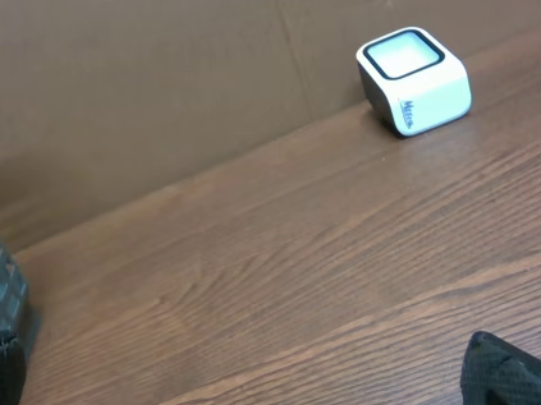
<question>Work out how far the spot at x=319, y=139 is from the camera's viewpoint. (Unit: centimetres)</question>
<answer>Its depth is about 57.2 centimetres.</answer>
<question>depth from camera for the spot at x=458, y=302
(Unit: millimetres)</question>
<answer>292 millimetres, roughly.</answer>
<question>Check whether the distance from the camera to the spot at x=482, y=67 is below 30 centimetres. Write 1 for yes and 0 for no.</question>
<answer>0</answer>
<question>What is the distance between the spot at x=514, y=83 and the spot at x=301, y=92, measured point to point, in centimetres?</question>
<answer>approx 26.3 centimetres</answer>
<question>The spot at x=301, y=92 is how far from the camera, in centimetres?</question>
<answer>It's 60.7 centimetres away.</answer>
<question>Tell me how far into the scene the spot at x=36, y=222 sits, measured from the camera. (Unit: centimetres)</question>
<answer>Approximately 60.3 centimetres.</answer>
